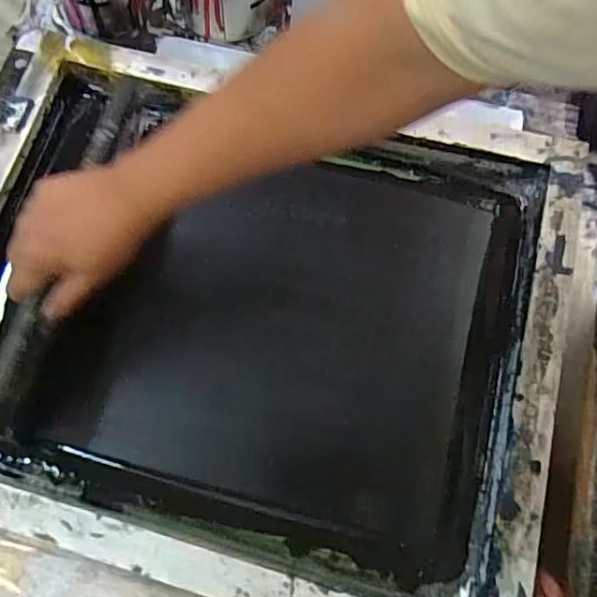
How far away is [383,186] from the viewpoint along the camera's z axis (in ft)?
1.879

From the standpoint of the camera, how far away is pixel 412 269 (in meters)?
0.576

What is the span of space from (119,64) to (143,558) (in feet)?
1.496

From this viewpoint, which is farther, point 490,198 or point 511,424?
point 490,198

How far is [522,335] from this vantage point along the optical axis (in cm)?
49.9

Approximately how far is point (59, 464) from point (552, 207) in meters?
0.498

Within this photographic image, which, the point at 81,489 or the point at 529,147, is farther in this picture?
the point at 529,147

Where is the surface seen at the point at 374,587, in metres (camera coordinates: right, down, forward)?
(0.059, 0.230, 0.473)

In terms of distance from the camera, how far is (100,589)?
18.72 inches

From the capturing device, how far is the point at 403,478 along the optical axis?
0.514 metres

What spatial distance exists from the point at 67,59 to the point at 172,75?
11.6 cm

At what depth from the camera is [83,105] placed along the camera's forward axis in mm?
606

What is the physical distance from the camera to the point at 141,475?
1.615ft

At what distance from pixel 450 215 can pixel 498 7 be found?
0.331 meters

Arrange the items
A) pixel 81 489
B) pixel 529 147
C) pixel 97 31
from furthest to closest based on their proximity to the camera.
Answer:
pixel 97 31, pixel 529 147, pixel 81 489

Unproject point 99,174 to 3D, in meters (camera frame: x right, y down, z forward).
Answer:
(-0.155, -0.096, 0.422)

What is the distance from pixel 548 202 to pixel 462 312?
0.128 m

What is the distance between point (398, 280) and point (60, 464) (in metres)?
0.360

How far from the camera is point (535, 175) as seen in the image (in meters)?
0.549

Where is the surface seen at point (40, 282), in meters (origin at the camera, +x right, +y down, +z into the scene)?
(-0.201, -0.013, 0.425)

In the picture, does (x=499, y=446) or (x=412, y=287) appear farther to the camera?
(x=412, y=287)

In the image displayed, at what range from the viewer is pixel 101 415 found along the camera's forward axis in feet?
1.668

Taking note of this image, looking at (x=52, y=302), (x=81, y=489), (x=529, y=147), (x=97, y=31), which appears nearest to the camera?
(x=52, y=302)
